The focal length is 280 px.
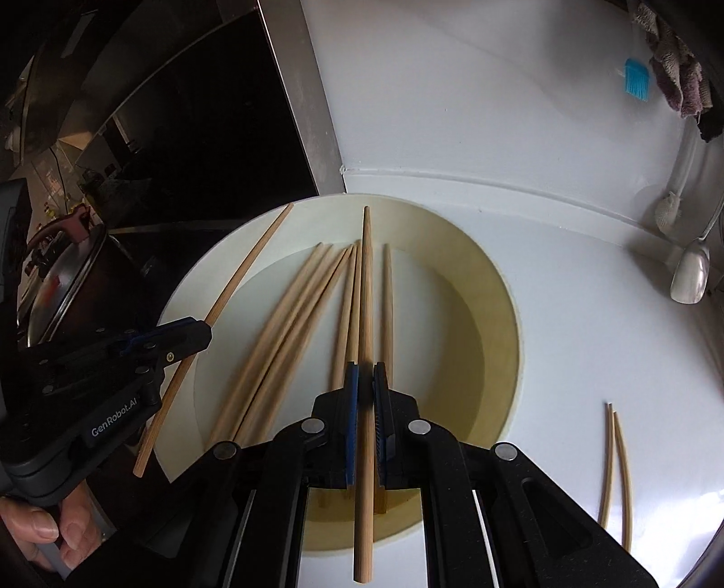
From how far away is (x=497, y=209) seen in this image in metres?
0.319

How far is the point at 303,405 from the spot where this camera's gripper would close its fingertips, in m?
0.091

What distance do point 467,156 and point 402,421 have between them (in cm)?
32.2

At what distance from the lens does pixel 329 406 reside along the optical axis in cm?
9.2

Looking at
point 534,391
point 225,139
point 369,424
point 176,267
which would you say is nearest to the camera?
point 369,424

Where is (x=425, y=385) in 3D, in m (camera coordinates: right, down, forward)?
(0.046, 0.056, 0.195)

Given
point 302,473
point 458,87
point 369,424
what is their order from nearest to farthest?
point 302,473 < point 369,424 < point 458,87

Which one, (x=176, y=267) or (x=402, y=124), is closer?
(x=402, y=124)

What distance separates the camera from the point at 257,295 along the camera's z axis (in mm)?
271

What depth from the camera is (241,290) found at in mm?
280

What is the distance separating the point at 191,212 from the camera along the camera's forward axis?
1.334ft

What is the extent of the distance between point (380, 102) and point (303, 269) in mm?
219

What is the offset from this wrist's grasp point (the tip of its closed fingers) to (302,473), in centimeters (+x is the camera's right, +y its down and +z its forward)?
(-1.6, 0.5, -6.9)

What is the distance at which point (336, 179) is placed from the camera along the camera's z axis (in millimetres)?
349

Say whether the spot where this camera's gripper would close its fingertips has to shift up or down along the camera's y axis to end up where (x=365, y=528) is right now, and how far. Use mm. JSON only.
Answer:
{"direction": "down", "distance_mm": 49}

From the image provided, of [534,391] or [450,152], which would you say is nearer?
[534,391]

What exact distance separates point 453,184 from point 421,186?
1.66 inches

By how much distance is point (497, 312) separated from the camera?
0.174 m

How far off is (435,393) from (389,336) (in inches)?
2.25

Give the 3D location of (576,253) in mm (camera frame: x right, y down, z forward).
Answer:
(266, -68, 266)

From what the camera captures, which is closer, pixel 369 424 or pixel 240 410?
pixel 369 424

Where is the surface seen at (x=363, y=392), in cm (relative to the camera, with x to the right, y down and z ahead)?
(0.0, 3.8, 12.3)

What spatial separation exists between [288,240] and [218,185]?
0.582 feet

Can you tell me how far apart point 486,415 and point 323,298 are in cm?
16.6

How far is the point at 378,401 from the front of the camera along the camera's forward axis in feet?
0.313

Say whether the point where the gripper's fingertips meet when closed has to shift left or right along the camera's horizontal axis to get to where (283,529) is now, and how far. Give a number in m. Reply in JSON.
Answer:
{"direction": "left", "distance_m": 0.017}

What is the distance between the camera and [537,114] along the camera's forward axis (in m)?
0.204
